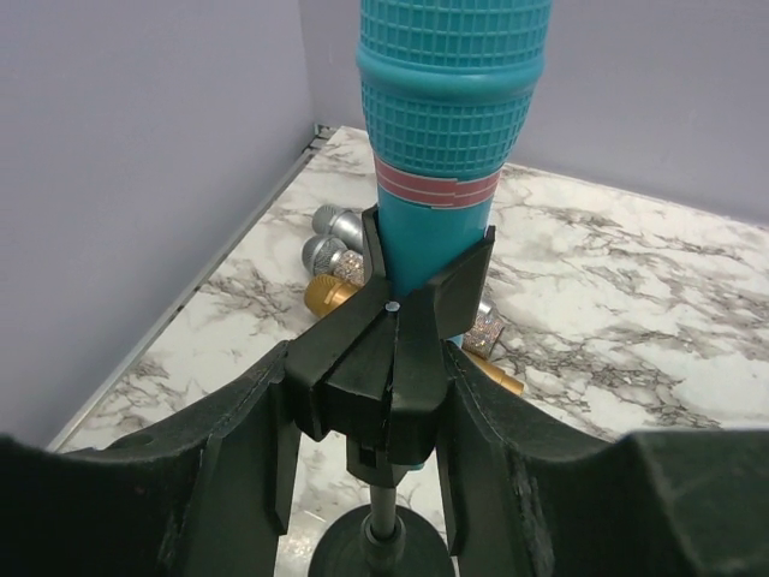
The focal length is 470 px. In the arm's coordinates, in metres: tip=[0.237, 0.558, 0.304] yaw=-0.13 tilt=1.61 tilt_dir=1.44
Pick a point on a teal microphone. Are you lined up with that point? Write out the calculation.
Teal microphone: pixel (451, 144)
Where the gripper would land if lowered vertically: (368, 353)
Offset right in the picture ≈ 0.021 m
Offset up in the picture ≈ 0.011 m
Picture right, in the arm's axes = (cos(yaw), sin(yaw)) = (cos(-0.13), sin(-0.13)) = (0.992, -0.130)
Picture up, in the arm's axes = (-sin(yaw), cos(yaw)) = (0.130, 0.992)
Move = offset right × picture right + offset up × picture up = 0.021 × (0.992, -0.130) + 0.011 × (0.130, 0.992) = (0.022, 0.008) m
New position = tip + move = (0.237, 0.558) + (0.022, 0.008) = (0.259, 0.566) m
Length of the move = √(0.022² + 0.008²) = 0.023 m
Lined up (within 0.02 m)? 0.023 ≥ 0.02, so no
